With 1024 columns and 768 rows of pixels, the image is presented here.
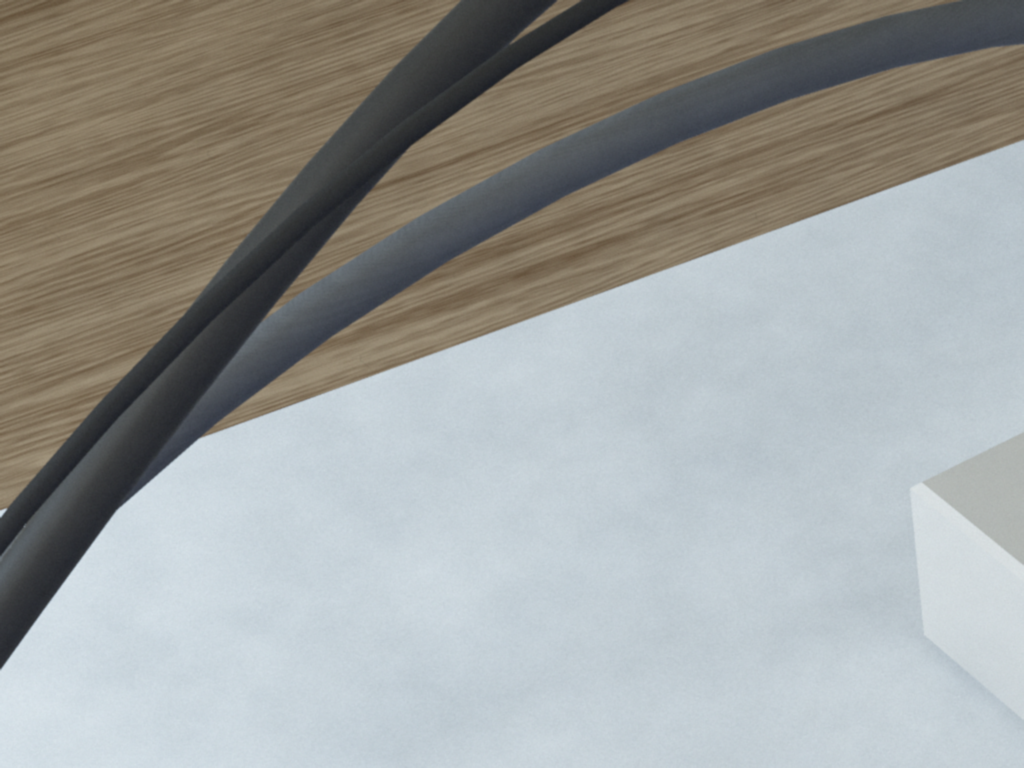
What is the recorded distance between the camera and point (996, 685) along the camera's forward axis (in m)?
1.046

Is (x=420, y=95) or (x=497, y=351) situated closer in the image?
(x=420, y=95)

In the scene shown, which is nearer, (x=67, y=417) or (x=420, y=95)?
(x=420, y=95)

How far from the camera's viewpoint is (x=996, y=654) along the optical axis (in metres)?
1.039

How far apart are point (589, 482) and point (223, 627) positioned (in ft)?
0.327

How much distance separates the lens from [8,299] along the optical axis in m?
2.437

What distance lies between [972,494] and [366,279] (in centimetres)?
23.5

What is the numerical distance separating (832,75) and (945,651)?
0.231 meters

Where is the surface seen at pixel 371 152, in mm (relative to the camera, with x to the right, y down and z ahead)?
(-24, -39, 768)

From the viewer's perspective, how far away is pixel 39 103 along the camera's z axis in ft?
8.499

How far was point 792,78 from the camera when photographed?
2.840ft

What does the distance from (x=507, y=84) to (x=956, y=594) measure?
4.980ft

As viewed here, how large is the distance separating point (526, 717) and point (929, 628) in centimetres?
9.6

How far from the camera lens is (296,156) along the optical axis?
2.512 m

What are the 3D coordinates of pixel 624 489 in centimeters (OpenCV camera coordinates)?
(2.8, 2.6, 113.1)

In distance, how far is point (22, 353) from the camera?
94.28 inches

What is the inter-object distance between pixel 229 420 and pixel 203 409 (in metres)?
1.484

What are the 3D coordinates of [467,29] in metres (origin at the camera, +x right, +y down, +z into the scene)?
(-0.008, -0.063, 0.808)

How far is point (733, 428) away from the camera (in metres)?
1.145

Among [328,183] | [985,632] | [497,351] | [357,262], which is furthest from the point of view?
[497,351]

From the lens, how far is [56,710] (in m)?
1.091

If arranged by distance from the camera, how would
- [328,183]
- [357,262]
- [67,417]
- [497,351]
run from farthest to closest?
[67,417] → [497,351] → [357,262] → [328,183]
